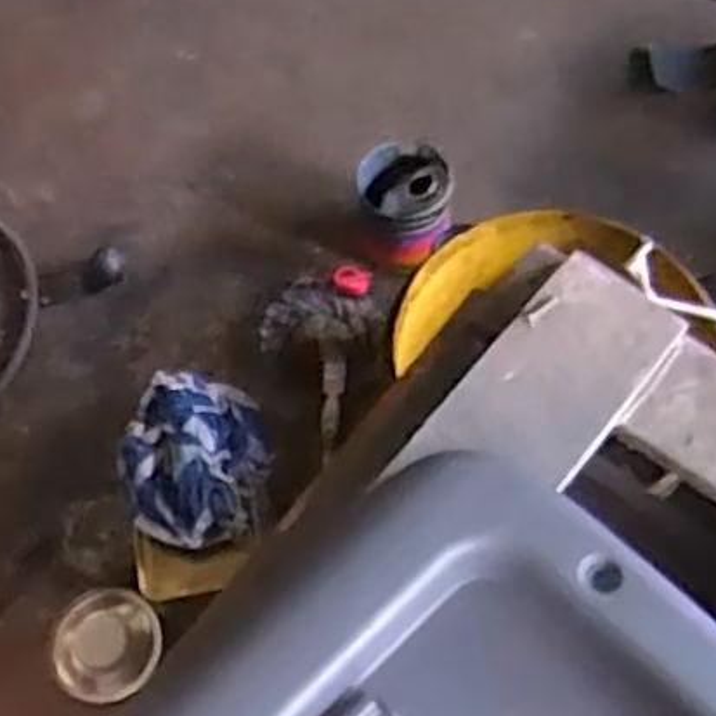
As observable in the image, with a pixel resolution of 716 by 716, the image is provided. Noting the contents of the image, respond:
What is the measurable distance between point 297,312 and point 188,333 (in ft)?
0.419

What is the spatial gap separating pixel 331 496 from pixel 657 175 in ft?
3.224

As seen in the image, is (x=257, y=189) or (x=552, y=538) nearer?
(x=552, y=538)

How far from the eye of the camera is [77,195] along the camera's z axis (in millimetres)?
1298

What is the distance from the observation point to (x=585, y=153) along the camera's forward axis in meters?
1.370

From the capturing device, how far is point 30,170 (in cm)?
132.6

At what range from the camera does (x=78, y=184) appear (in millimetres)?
1305

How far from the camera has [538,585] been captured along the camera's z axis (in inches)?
17.19

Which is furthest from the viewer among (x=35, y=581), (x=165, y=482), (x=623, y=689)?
(x=35, y=581)

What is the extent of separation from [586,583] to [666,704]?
5.1cm

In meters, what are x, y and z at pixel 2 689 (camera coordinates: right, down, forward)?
(-0.353, 0.327, 1.114)

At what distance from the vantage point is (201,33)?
53.74 inches

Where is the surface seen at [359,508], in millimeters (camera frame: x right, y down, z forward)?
(1, 63, 469)

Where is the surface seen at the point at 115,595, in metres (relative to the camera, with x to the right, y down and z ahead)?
(-0.217, 0.212, 1.001)

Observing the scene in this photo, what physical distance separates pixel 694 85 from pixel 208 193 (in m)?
0.609

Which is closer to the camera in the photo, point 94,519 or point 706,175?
point 94,519

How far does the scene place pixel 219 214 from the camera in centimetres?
127.0

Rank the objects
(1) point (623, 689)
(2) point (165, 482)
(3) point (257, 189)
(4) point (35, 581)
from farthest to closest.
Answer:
(3) point (257, 189)
(4) point (35, 581)
(2) point (165, 482)
(1) point (623, 689)

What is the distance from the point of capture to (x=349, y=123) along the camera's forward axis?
1.288 metres

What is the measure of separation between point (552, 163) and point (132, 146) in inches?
20.44

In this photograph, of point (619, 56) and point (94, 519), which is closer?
point (94, 519)

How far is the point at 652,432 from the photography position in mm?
503

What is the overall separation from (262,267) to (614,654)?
879 millimetres
